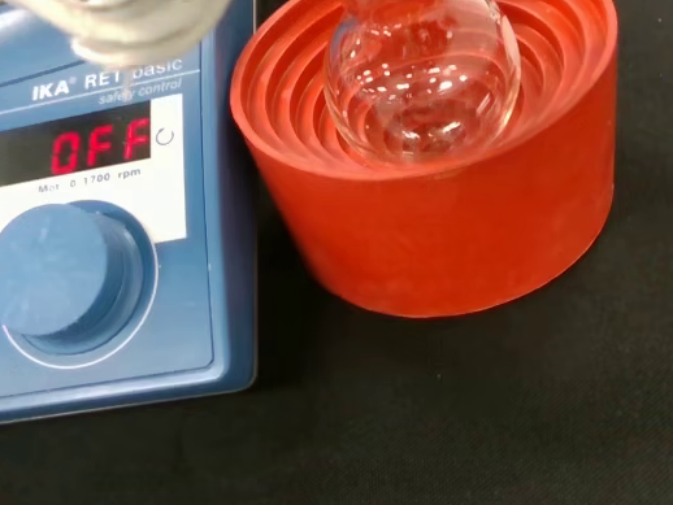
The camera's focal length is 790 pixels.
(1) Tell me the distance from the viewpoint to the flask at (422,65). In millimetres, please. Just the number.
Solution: 189
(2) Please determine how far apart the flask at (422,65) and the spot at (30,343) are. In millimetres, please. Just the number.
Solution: 113
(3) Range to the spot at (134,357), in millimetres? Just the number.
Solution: 181
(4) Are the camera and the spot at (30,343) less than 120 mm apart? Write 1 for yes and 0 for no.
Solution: 0
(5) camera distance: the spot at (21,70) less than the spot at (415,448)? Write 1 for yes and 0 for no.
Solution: 0
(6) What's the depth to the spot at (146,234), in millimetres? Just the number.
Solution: 189
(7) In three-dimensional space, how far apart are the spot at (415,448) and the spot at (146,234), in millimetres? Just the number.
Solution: 81
